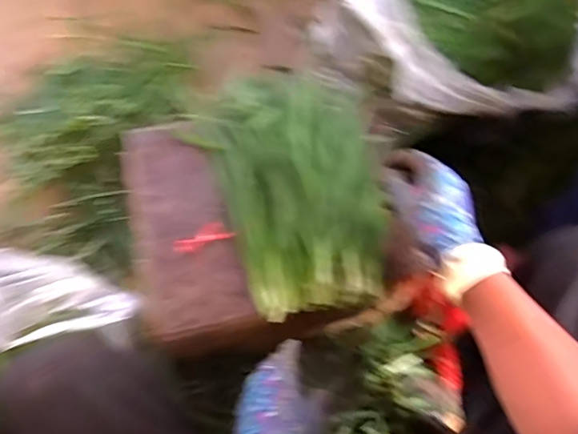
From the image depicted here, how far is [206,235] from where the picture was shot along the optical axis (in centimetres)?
72.0

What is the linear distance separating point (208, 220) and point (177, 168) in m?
0.112

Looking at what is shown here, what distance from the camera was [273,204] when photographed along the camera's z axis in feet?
2.327

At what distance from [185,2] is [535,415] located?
126.9 cm

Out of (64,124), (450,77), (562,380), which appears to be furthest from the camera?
(64,124)

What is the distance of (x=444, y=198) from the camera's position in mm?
505

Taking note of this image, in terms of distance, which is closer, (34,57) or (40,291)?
(40,291)

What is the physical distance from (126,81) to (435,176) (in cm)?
83.8

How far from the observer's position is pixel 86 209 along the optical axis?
0.994m

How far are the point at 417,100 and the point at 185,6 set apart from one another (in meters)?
0.797

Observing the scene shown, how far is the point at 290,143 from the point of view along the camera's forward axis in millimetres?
749

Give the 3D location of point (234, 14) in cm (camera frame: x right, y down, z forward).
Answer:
(-14.6, -54.8, 130.2)

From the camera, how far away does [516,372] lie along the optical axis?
1.428ft

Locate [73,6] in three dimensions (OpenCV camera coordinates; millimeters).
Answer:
(-587, -574, 1312)

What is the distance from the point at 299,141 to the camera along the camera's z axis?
0.759 metres

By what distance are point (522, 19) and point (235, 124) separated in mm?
622

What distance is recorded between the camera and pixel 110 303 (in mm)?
731

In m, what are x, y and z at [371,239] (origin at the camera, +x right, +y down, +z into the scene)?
(0.122, 0.032, 0.711)

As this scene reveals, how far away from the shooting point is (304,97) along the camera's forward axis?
0.819 meters

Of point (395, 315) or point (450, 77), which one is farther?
point (395, 315)

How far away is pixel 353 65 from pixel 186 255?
18.77 inches

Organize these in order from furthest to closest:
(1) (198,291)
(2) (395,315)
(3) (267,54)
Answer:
(3) (267,54) > (2) (395,315) > (1) (198,291)

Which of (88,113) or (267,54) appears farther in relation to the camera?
(267,54)
